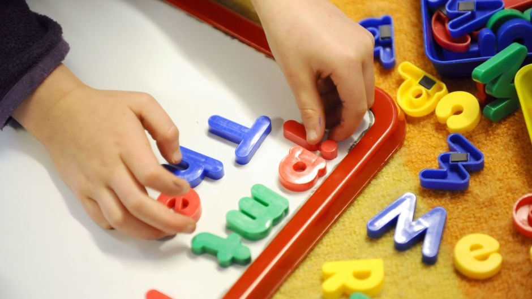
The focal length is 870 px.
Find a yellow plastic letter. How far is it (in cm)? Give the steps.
Pixel: (352, 277)
Opposite edges: (323, 282), (384, 273)
Apparent size = √((384 - 323)² + (282 - 273)²) = 62 px
Actual size ≈ 3.3 cm
Distance = focal length · actual size / apparent size = 870 · 3.3 / 62 = 46.3 cm
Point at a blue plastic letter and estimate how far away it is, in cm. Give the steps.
Pixel: (410, 227)
Opposite edges: (376, 215), (441, 237)
Apparent size = √((441 - 376)² + (237 - 215)²) = 69 px
Actual size ≈ 3.8 cm
Distance = focal length · actual size / apparent size = 870 · 3.8 / 69 = 47.9 cm
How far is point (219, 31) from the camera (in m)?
0.59
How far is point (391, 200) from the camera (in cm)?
50.7
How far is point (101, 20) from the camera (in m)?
0.61
